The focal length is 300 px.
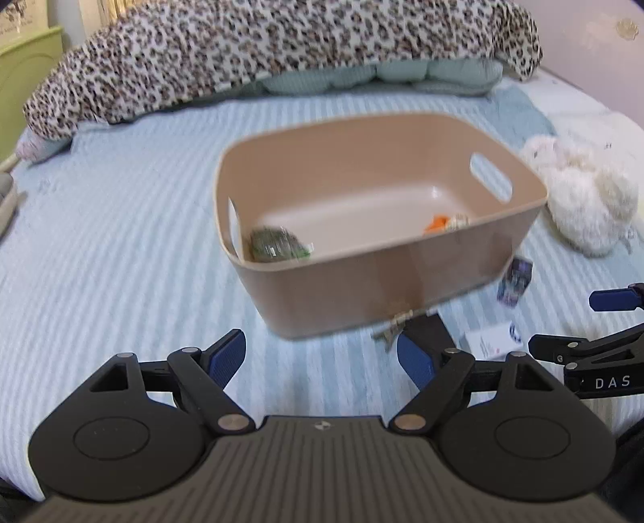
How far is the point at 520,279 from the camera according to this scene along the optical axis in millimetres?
244

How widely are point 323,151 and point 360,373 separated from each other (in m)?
0.244

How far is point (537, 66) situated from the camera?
57.2 centimetres

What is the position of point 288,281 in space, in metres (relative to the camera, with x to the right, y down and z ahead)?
(-0.021, 0.011, 0.187)

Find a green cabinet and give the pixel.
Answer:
(24, 76)

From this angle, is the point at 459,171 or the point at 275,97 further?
the point at 275,97

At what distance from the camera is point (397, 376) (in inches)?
9.40

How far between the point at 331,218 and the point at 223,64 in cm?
51.2

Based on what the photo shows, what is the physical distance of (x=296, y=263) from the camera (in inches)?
6.92

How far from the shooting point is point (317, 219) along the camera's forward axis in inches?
14.56

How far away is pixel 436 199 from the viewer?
15.26 inches

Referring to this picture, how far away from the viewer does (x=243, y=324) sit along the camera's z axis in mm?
275

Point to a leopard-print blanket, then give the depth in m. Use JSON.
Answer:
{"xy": [281, 48], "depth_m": 0.551}

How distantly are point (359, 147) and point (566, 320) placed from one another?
32.4 cm

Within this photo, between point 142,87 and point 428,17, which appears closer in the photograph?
point 428,17

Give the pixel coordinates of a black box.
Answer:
[428,328]

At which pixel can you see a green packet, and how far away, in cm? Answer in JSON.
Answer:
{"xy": [278, 244], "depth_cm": 30.6}

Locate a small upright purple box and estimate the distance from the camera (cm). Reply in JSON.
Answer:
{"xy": [514, 281], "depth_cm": 25.0}

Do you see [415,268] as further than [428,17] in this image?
No

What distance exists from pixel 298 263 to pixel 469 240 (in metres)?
0.126

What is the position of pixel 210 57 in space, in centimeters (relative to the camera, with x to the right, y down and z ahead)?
(-26.1, -47.8, 54.2)

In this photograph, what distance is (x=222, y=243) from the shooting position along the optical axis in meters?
0.191

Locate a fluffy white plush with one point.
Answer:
(583, 197)
